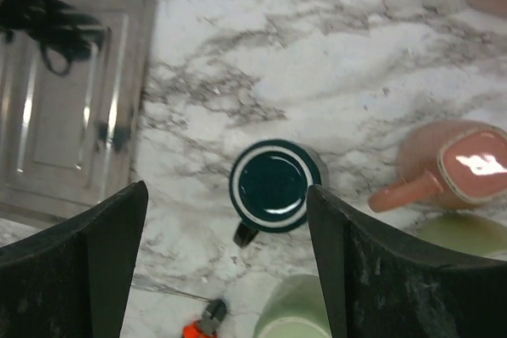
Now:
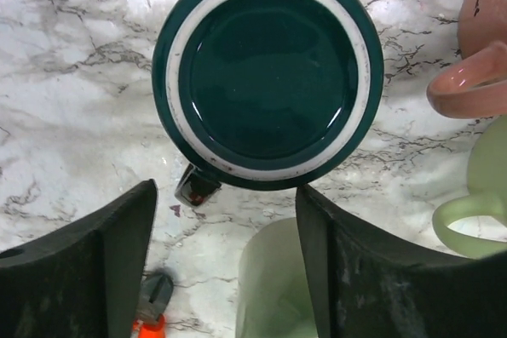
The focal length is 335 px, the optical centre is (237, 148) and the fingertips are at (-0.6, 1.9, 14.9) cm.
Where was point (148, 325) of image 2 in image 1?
[206, 336]
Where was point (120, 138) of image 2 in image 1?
[210, 212]
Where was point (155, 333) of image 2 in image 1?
out of view
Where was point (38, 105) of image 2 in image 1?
[173, 191]
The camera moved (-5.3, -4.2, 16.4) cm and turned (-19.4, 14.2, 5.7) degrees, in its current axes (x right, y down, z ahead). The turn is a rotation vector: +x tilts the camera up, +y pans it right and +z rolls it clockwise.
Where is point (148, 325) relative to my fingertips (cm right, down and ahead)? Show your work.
Same point in image 1: (206, 336)
Lens distortion: small
Corrected for the turn = (206, 336) rotated by (19.4, -14.2, -5.7) degrees = (140, 217)
Disparity in y = 217 − 325 = -108 px
Pixels from centre = 217 − 148 = 69 px
Depth = (focal length × move down − pixels from centre × move ahead) ÷ disparity = (335 × (-4.2) − 69 × 16.4) ÷ (-108) = (-1407 − 1131.6) ÷ (-108) = -2538.6 ÷ (-108) = 23.5 cm
Right of the camera ≈ -6.3 cm
Down from the camera ≈ 12.6 cm
Offset = (right, down, depth) − fingertips = (-6.3, 12.6, 23.5) − (-0.6, 1.9, 14.9) = (-5.7, 10.7, 8.6) cm
If I closed now, would that point be between the fingertips? no
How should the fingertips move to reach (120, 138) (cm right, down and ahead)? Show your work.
Same point in image 1: (210, 212)
Lens distortion: small
Corrected for the turn = (210, 212) rotated by (19.4, -14.2, -5.7) degrees = (124, 104)
Disparity in y = 104 − 138 = -34 px
Pixels from centre = 104 − 148 = -44 px
Depth = (focal length × move down − pixels from centre × move ahead) ÷ disparity = (335 × (-4.2) − (-44) × 16.4) ÷ (-34) = (-1407 − (-721.6)) ÷ (-34) = -685.4 ÷ (-34) = 20.2 cm
Right of the camera = (x − centre x) × depth ÷ focal length = (120 − 237) × 20.2 ÷ 335 = -7.1 cm
Down from the camera = (y − centre y) × depth ÷ focal length = (138 − 148) × 20.2 ÷ 335 = -0.6 cm
Offset = (right, down, depth) − fingertips = (-7.1, -0.6, 20.2) − (-0.6, 1.9, 14.9) = (-6.5, -2.5, 5.3) cm
If I closed now, would that point be between the fingertips? no
